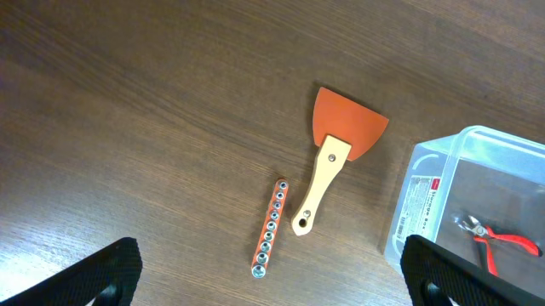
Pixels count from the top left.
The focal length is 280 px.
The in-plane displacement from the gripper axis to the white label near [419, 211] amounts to 16 centimeters to the right and 12 centimeters down.
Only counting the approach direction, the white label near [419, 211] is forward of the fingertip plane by 17 centimeters.
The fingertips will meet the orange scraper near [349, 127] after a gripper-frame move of 10 centimeters to the right, 5 centimeters down and 26 centimeters forward.
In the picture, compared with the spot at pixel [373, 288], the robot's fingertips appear higher.
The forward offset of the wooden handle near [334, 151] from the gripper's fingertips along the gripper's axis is 24 centimeters.
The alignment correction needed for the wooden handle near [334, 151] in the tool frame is 8 centimeters to the right and 8 centimeters down.
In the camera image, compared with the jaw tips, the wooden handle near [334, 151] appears higher.
